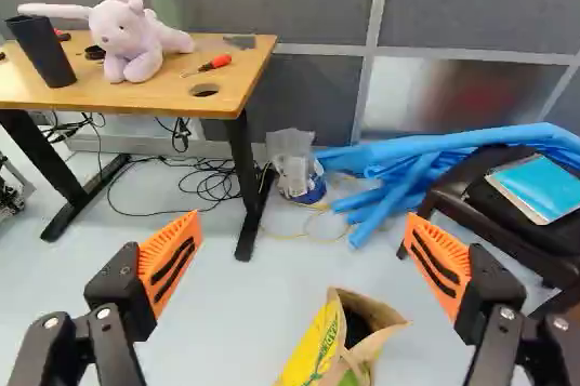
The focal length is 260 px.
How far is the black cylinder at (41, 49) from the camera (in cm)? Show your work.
Actual size ~ 7.9 cm
Endpoints: (28, 58), (58, 40)
Size in the image = sqrt((58 - 28)**2 + (58 - 40)**2) = 35 px
Depth = focal length * actual size / size in the image = 260 * 7.9 / 35 = 58.7 cm
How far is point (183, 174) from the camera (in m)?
1.441
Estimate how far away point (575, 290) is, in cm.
60.3
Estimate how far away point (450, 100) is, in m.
1.200
